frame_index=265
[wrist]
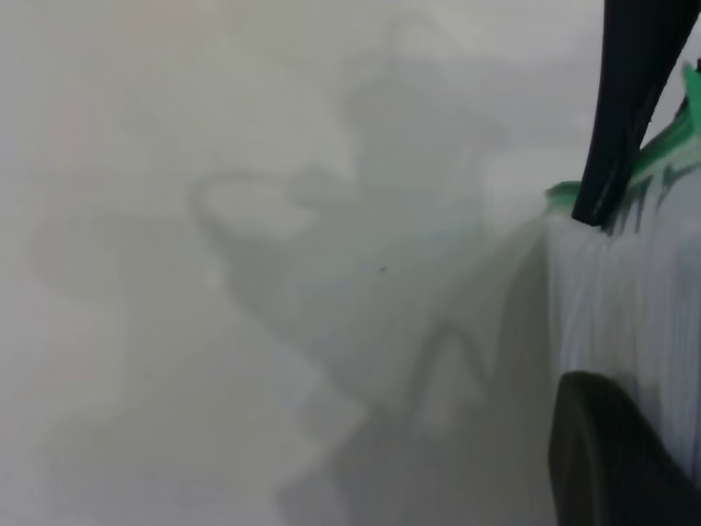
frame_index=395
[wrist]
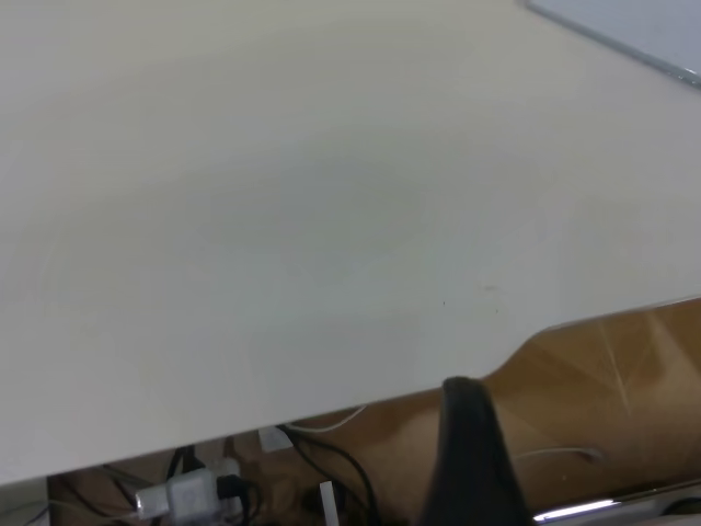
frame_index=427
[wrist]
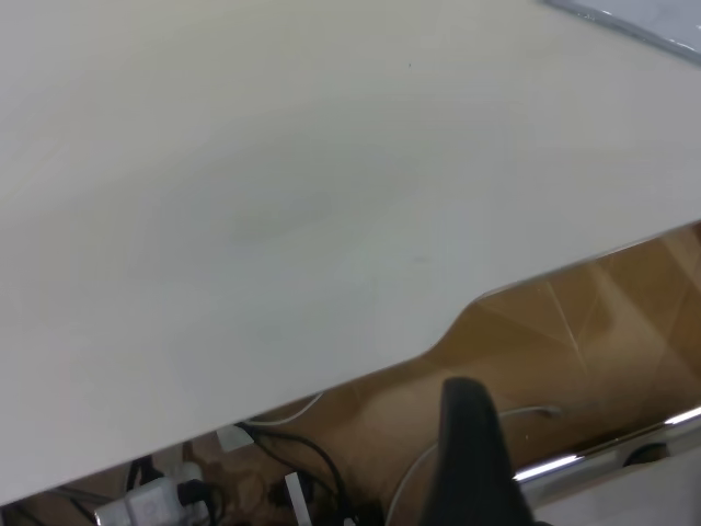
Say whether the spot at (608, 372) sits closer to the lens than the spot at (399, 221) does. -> No
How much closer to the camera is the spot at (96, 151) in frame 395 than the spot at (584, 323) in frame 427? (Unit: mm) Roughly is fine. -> 840 mm
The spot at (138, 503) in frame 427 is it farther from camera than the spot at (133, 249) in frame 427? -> Yes
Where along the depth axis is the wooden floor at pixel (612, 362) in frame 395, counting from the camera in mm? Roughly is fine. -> 1312 mm
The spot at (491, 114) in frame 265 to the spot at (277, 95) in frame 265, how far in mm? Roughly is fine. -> 112 mm
